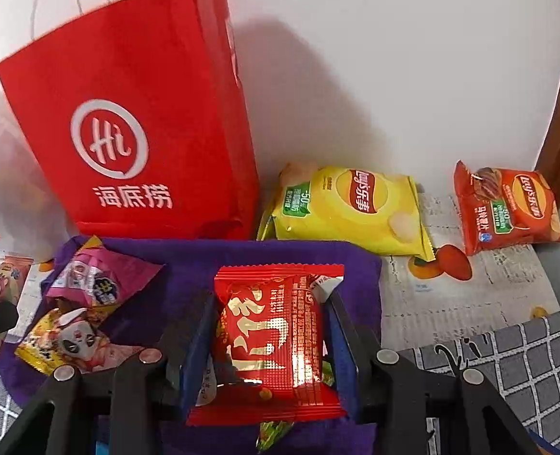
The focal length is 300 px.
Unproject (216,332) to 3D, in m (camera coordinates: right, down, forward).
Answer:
(-0.022, 0.037, 0.099)

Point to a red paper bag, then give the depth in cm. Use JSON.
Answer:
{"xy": [138, 128], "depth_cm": 21.2}

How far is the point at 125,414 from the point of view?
1.99 inches

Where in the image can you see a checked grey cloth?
(551, 379)

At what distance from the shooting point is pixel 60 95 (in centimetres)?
18.5

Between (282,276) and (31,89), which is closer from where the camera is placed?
(282,276)

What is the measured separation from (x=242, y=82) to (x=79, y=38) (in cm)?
18.8

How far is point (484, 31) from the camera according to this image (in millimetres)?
231

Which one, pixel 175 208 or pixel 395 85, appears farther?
pixel 395 85

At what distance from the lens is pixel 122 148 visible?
228 millimetres

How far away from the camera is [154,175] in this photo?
9.71 inches

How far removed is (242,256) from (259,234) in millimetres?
30

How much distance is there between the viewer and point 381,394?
6.6 centimetres

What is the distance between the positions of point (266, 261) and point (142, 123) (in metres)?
0.17

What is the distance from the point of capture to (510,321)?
232 millimetres

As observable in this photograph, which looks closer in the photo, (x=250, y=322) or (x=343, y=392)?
(x=343, y=392)

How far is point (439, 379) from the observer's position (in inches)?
2.73

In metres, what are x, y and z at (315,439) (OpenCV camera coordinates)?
(0.027, 0.155, 0.176)

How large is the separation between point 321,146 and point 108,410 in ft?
1.14
